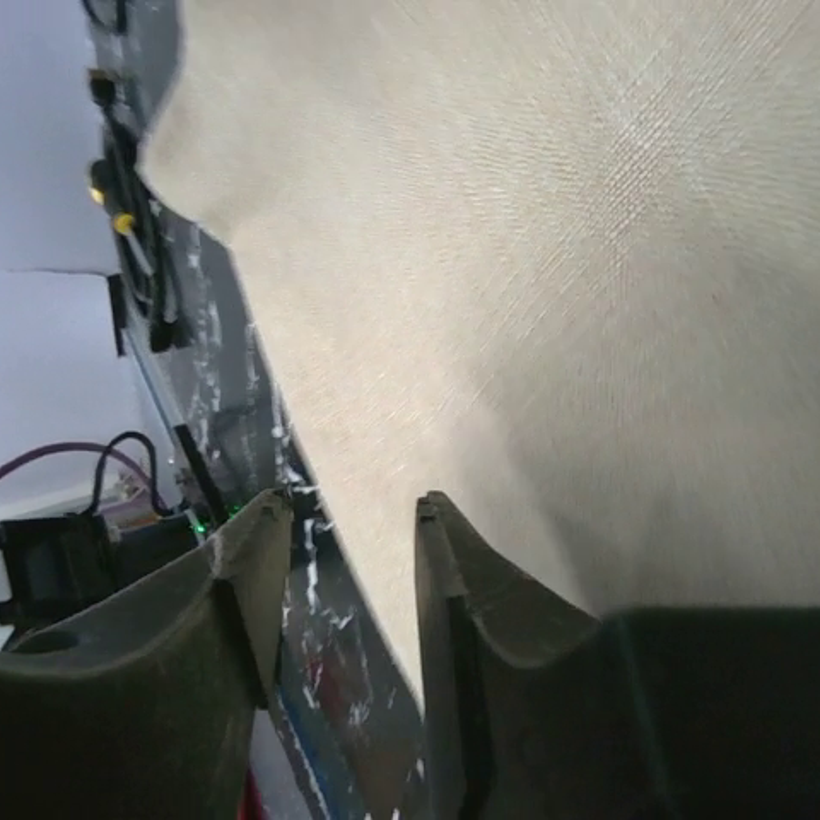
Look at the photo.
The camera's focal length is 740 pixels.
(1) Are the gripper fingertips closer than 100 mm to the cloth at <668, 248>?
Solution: yes
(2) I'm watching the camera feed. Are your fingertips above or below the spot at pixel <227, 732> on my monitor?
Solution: above
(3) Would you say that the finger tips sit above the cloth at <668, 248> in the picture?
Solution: no
